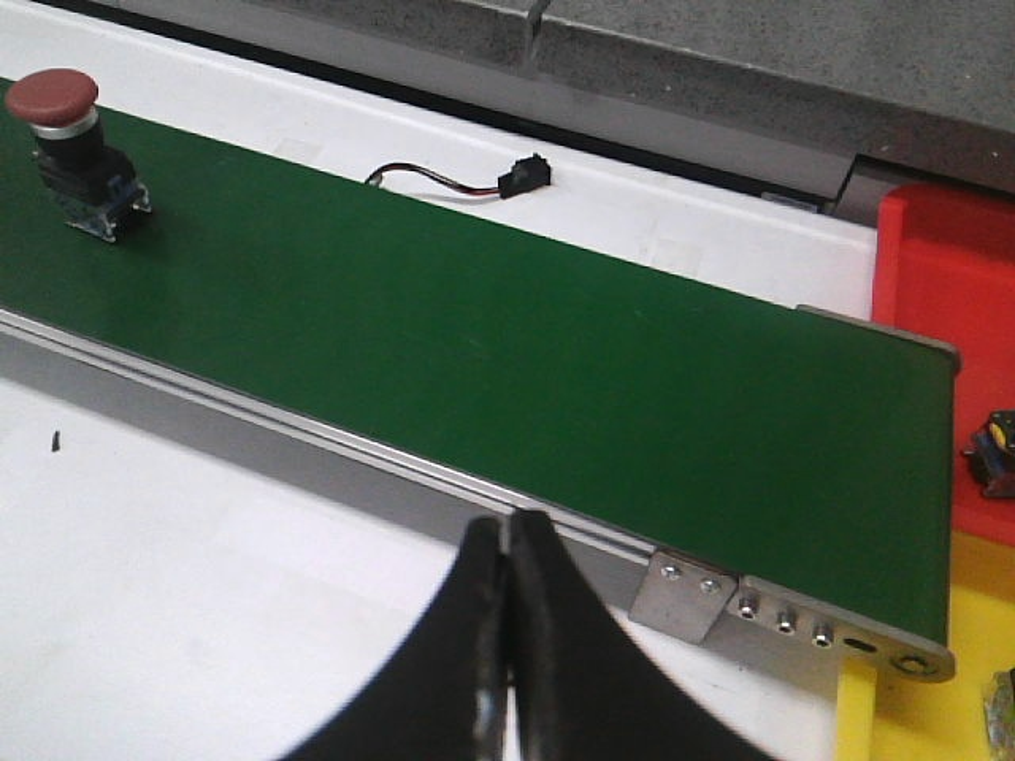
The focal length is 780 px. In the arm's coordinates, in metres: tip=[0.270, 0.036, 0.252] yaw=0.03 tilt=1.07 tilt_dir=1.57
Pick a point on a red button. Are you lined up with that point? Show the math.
Red button: pixel (54, 95)
Going straight down, the gripper lands: below the image
Gap right in the image ≈ -0.188 m
Gap up in the image ≈ 0.250 m
Image right, in the arm's axes = (cos(yaw), sin(yaw)) = (cos(0.03), sin(0.03)) = (1.000, 0.030)
Image up, in the arm's axes = (-sin(yaw), cos(yaw)) = (-0.030, 1.000)
Move = gap right × image right + gap up × image up = -0.188 × (1.000, 0.030) + 0.250 × (-0.030, 1.000) = (-0.196, 0.244) m
Goal = tip + move = (0.270, 0.036) + (-0.196, 0.244) = (0.074, 0.280) m
Length of the move = √((-0.196)² + 0.244²) = 0.313 m
Lined up (within 0.02 m)? 0.313 ≥ 0.02, so no
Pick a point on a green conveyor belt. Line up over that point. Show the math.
Green conveyor belt: pixel (766, 439)
Going straight down, the gripper lands: below the image
Gap right in the image ≈ 0.119 m
Gap up in the image ≈ 0.144 m
Image right, in the arm's axes = (cos(yaw), sin(yaw)) = (cos(0.03), sin(0.03)) = (1.000, 0.030)
Image up, in the arm's axes = (-sin(yaw), cos(yaw)) = (-0.030, 1.000)
Move = gap right × image right + gap up × image up = 0.119 × (1.000, 0.030) + 0.144 × (-0.030, 1.000) = (0.115, 0.148) m
Goal = tip + move = (0.270, 0.036) + (0.115, 0.148) = (0.385, 0.184) m
Length of the move = √(0.115² + 0.148²) = 0.187 m
Already lined up (within 0.02 m)? 0.187 ≥ 0.02, so no
